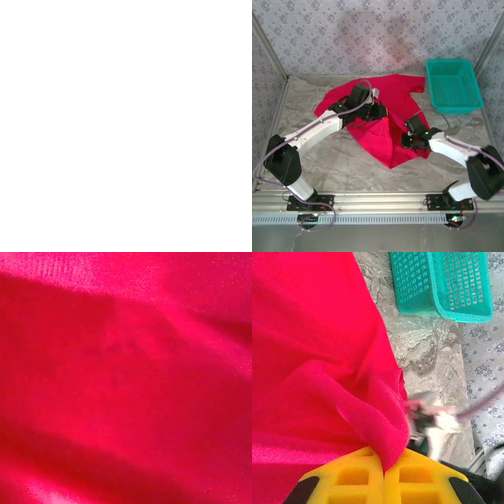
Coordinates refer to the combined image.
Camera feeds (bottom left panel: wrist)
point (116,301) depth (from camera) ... 13.5 centimetres
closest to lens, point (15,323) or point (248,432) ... point (248,432)
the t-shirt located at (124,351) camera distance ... 13.4 centimetres
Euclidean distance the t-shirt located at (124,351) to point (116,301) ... 2.0 centimetres
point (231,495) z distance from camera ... 12.2 centimetres
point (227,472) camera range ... 12.2 centimetres
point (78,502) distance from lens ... 13.8 centimetres
